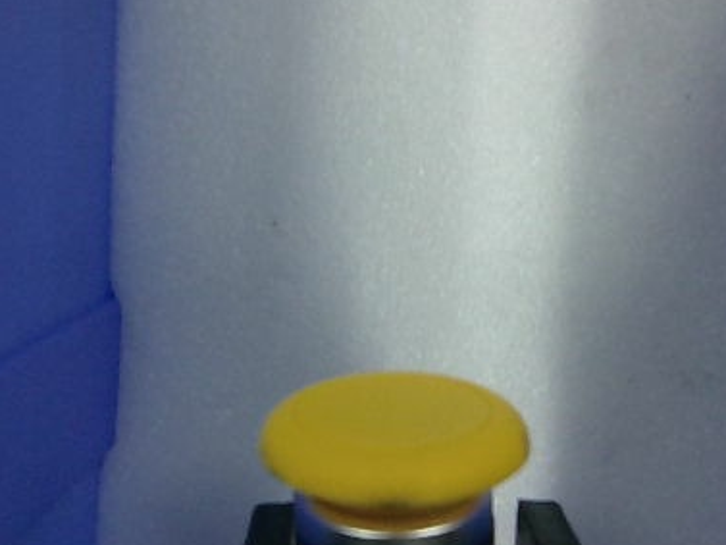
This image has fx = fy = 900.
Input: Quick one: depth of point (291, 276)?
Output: roughly 7.5 inches
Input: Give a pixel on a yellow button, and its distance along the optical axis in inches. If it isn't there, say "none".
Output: (393, 438), 5.6 inches
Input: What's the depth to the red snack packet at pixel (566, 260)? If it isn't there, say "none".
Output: none
